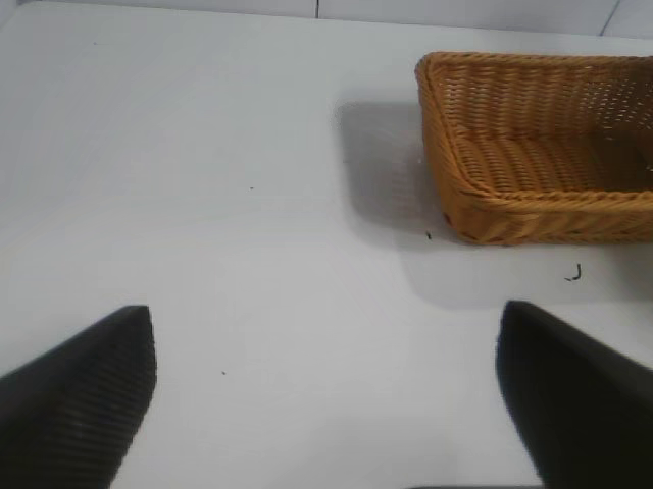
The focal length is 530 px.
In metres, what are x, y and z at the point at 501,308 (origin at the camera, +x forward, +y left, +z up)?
(0.431, -0.137, -0.063)

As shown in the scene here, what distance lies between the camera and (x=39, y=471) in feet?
0.25

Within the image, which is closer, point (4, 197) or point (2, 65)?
point (4, 197)

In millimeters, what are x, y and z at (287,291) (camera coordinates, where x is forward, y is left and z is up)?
(422, 36, -49)

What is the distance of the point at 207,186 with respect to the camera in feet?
1.59

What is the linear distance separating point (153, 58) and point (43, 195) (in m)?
0.22

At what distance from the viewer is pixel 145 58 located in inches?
23.46

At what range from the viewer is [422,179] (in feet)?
1.69

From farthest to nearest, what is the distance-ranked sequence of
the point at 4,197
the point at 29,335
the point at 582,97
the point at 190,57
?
the point at 190,57, the point at 582,97, the point at 4,197, the point at 29,335

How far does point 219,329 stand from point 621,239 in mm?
349

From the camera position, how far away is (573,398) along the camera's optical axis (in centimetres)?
9.2

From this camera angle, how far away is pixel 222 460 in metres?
0.34

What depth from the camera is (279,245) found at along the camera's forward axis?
451 millimetres

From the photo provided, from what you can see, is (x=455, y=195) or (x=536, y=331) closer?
(x=536, y=331)

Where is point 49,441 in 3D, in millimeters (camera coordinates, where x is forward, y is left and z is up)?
(80, 43, -32)

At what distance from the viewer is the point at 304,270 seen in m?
0.44

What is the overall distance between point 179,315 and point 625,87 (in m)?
0.47

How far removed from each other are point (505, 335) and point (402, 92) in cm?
51.6

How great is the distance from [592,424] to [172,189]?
0.44 meters

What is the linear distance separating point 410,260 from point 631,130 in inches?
11.64

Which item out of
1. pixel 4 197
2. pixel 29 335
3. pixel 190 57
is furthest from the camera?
pixel 190 57

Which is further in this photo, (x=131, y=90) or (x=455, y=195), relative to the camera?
(x=131, y=90)

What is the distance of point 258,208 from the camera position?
1.556 ft
